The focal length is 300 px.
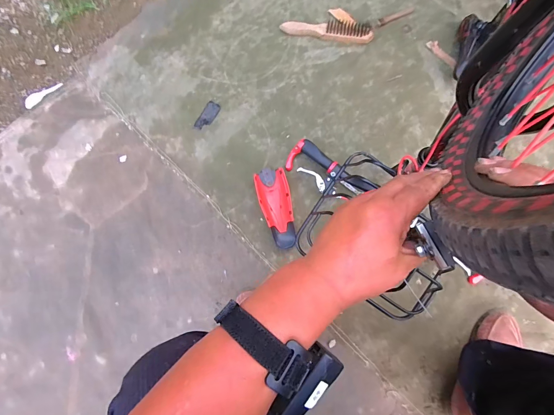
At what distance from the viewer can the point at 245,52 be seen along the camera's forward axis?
835mm

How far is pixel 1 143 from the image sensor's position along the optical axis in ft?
2.573

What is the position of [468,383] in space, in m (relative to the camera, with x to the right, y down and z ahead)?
(0.370, 0.341, 0.576)

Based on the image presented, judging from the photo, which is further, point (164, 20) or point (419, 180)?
point (164, 20)

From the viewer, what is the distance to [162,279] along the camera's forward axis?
741 mm

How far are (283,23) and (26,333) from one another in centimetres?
104.4

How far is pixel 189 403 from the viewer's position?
19.4cm

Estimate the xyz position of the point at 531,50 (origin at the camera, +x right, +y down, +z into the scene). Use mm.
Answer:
(298, -184, 349)

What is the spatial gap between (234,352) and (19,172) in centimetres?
86.3

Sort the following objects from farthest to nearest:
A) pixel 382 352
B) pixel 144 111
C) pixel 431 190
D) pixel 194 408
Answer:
pixel 144 111 → pixel 382 352 → pixel 431 190 → pixel 194 408

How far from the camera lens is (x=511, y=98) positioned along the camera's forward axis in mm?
338

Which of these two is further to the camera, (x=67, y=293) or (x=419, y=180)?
(x=67, y=293)

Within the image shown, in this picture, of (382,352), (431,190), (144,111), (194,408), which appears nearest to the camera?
(194,408)

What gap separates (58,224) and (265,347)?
0.770 meters

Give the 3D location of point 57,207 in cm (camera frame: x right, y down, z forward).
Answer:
(-55.9, 0.0, 75.6)

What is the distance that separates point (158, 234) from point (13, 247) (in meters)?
0.362

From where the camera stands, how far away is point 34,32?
854mm

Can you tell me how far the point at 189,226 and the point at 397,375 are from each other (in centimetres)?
60.4

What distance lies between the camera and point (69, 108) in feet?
2.653

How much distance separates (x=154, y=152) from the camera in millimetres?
790

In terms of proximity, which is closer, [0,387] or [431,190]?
[431,190]

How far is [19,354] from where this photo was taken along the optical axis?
28.50 inches

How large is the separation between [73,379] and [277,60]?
37.68 inches
